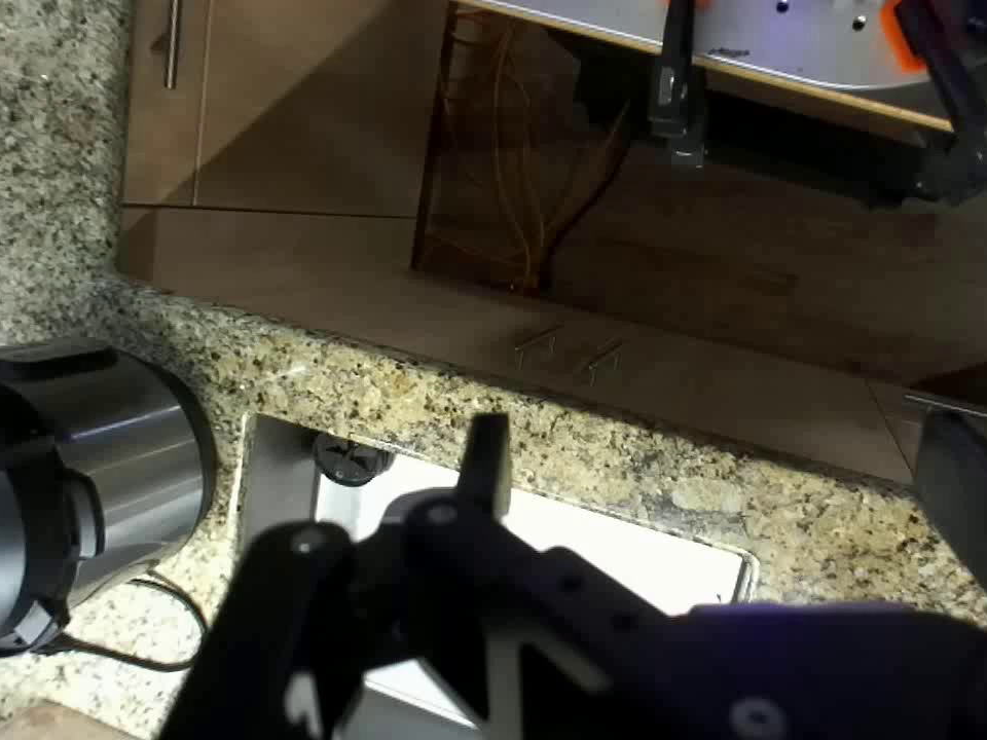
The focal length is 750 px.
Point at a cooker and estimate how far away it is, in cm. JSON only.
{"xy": [70, 498], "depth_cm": 59.2}
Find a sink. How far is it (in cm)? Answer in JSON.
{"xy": [633, 549], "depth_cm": 77.7}
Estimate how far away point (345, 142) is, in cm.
112.0
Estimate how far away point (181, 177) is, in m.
0.803
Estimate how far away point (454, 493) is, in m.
0.125
